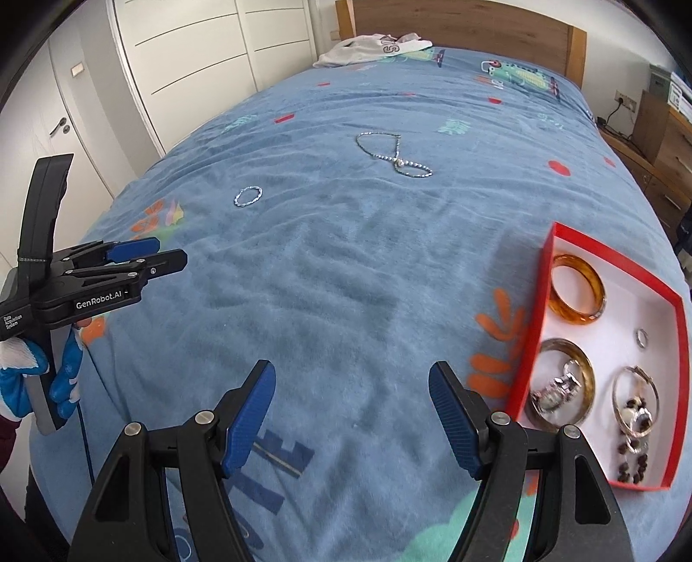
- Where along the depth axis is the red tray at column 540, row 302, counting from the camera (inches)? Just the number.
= 6.6
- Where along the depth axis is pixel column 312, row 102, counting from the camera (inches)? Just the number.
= 20.7
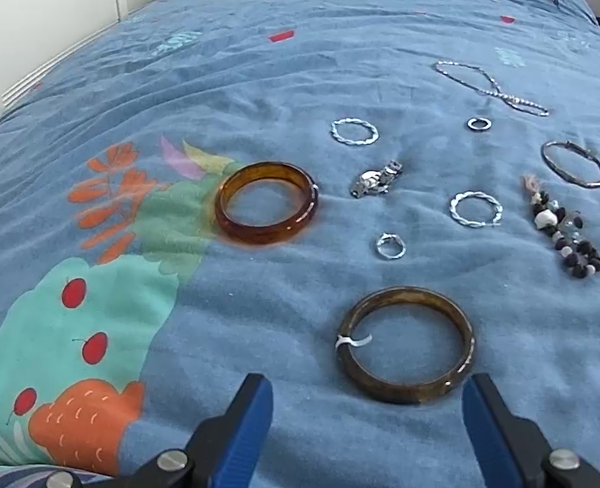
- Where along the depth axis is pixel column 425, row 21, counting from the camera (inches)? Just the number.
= 24.5
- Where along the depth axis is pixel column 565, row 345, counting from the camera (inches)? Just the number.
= 7.6
